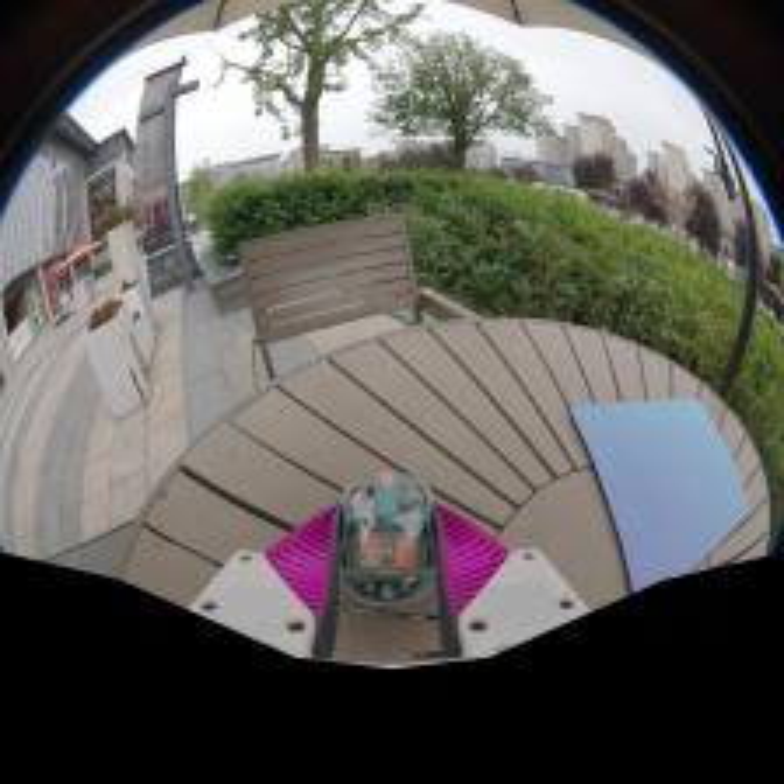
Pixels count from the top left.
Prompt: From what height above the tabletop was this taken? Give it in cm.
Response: About 19.7 cm

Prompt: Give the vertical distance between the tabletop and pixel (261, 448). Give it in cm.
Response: About 0.0 cm

